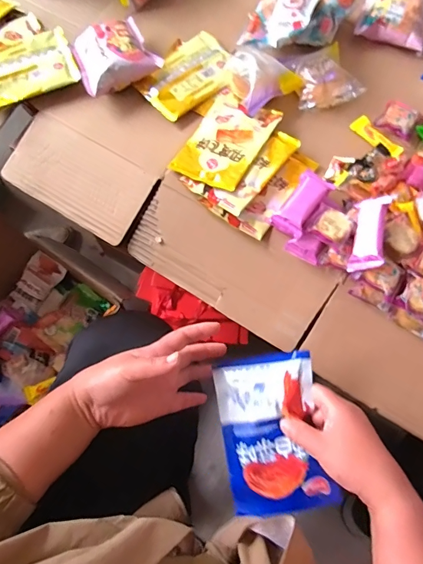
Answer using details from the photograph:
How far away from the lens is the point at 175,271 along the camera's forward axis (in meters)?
0.57

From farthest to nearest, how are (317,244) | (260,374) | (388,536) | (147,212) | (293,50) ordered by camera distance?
(293,50) → (147,212) → (317,244) → (260,374) → (388,536)

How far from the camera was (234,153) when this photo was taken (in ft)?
1.85

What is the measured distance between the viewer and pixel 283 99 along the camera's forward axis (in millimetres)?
606

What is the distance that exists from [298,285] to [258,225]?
0.316 ft

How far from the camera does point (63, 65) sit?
60.5 cm

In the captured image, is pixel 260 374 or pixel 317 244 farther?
pixel 317 244

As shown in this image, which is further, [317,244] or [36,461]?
[317,244]

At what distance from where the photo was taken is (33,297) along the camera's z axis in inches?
33.33

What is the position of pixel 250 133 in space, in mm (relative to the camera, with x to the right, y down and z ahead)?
(55, -212, 575)

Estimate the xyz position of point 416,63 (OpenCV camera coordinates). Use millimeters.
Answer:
(325, -346, 637)

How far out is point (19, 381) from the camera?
2.607ft

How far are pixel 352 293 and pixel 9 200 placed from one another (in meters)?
0.91

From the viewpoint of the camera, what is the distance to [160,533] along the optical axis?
14.07 inches

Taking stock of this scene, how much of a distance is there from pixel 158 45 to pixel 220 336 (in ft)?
1.80

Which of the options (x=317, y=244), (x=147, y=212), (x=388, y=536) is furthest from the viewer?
(x=147, y=212)

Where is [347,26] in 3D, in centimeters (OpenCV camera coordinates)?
(22.2, -41.8, 65.8)

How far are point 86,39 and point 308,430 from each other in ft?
2.03

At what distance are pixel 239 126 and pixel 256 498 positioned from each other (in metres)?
0.49

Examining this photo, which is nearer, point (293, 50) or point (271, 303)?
point (271, 303)

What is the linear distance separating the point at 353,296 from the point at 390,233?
0.302 feet

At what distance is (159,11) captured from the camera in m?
0.69

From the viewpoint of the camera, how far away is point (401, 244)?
50.5 centimetres
